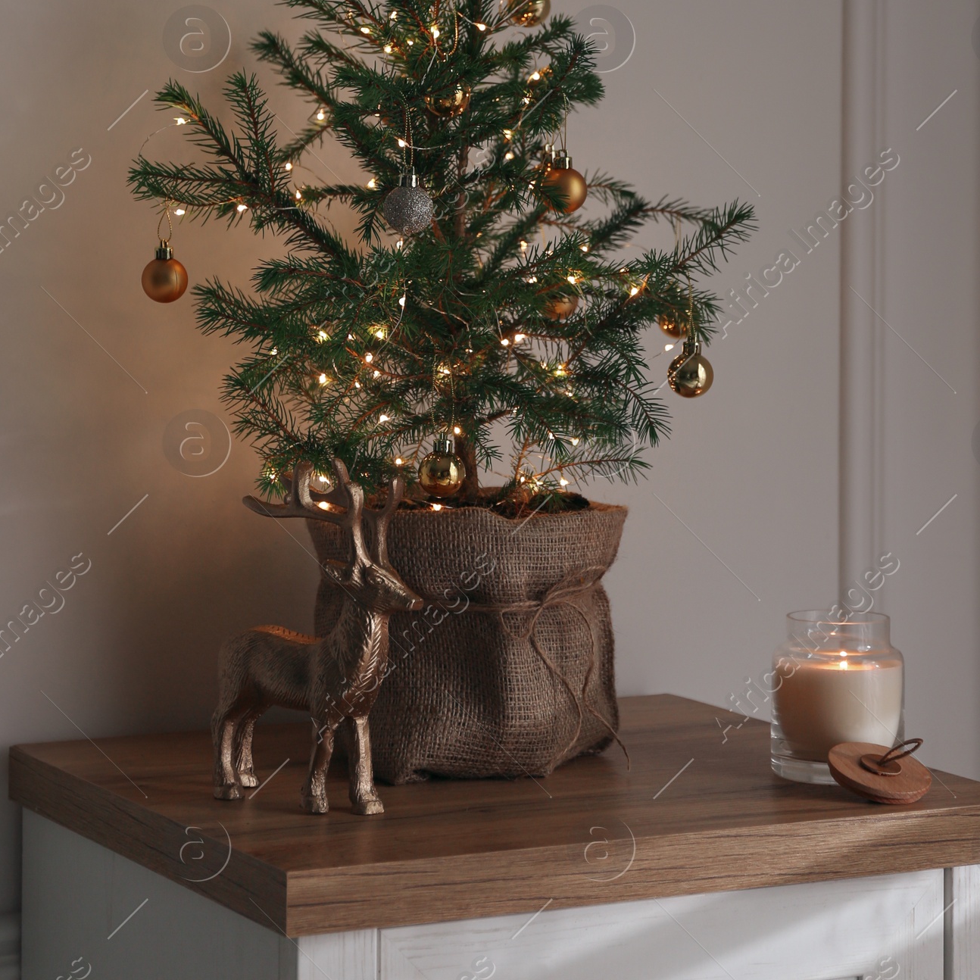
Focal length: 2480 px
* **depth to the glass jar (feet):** 6
